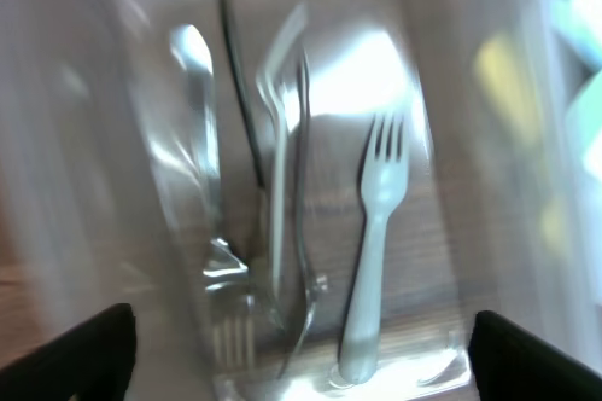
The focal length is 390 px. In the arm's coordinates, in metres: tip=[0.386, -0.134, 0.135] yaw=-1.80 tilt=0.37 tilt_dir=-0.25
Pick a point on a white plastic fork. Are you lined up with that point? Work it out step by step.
White plastic fork: at (385, 163)
Going straight down, the gripper lands at: (301, 220)
Offset right in the picture ≈ 0.049 m
Offset up in the picture ≈ 0.035 m
Picture right, in the arm's axes = (cos(yaw), sin(yaw)) = (cos(-1.80), sin(-1.80)) = (-0.227, -0.974)
Picture up, in the arm's axes = (-sin(yaw), cos(yaw)) = (0.974, -0.227)
Move = offset right × picture right + offset up × picture up = 0.049 × (-0.227, -0.974) + 0.035 × (0.974, -0.227) = (0.023, -0.056) m
Target = tip + move = (0.386, -0.134) + (0.023, -0.056) = (0.409, -0.190) m
Distance to move = √(0.023² + (-0.056)²) = 0.061 m
Lined up (within 0.02 m)? 0.061 ≥ 0.02, so no
